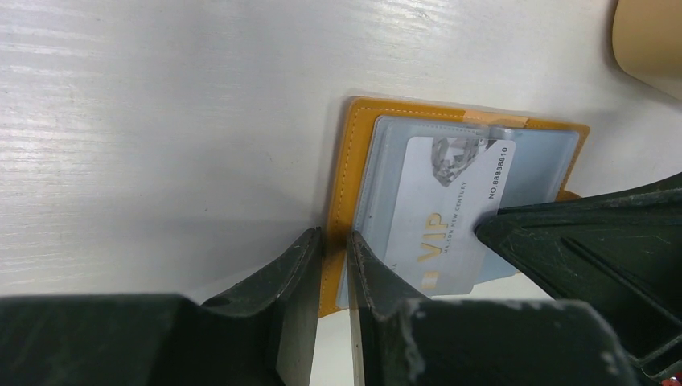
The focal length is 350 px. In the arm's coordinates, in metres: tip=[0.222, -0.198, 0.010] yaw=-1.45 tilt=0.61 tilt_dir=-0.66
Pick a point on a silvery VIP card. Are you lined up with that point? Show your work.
Silvery VIP card: pixel (455, 168)
Going straight down, the gripper lands at: (332, 233)
Gap right in the picture ~ 0.060 m
Gap up in the picture ~ 0.022 m
Picture right, in the arm's axes = (cos(yaw), sin(yaw)) = (cos(-1.45), sin(-1.45)) = (0.121, -0.993)
Picture up, in the arm's axes = (-sin(yaw), cos(yaw)) = (0.993, 0.121)
Move = gap right * picture right + gap up * picture up = 0.060 * (0.121, -0.993) + 0.022 * (0.993, 0.121) = (0.029, -0.057) m
Goal = tip + move = (0.222, -0.198) + (0.029, -0.057) = (0.251, -0.255) m
Length of the move = sqrt(0.029**2 + (-0.057)**2) = 0.064 m
Lined up (within 0.02 m)? 0.064 >= 0.02, so no
